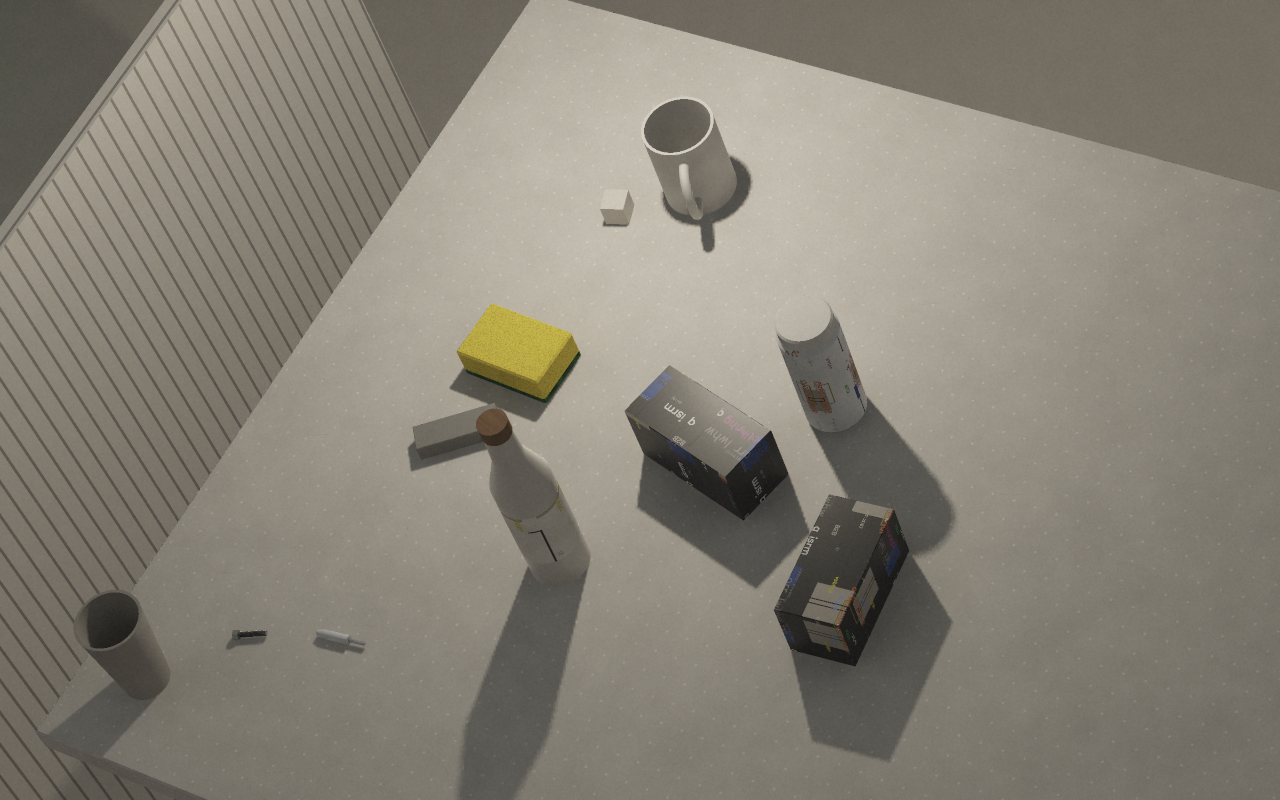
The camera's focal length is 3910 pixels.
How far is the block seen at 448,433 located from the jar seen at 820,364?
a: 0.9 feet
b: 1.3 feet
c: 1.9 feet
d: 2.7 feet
b
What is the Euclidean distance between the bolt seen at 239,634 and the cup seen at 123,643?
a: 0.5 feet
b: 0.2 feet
a
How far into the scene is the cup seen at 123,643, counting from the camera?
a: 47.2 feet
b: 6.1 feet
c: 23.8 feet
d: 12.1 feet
d
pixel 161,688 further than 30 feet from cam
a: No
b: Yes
a
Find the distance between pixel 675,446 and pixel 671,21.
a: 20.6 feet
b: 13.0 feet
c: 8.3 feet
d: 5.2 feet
d
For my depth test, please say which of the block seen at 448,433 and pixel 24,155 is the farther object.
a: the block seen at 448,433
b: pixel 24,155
b
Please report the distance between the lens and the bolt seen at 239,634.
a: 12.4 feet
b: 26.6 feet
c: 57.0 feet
a
